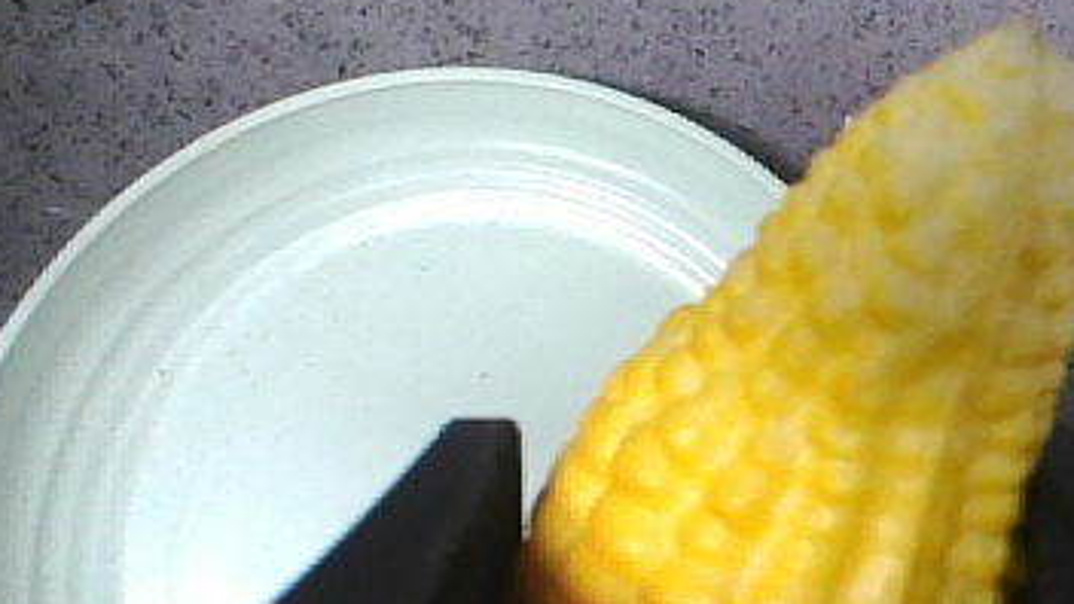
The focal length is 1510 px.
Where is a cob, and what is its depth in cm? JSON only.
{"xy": [767, 590], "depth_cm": 9.4}
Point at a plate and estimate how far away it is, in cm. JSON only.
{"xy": [392, 254], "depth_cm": 32.9}
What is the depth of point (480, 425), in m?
0.116
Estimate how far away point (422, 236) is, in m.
0.330
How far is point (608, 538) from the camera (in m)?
0.098
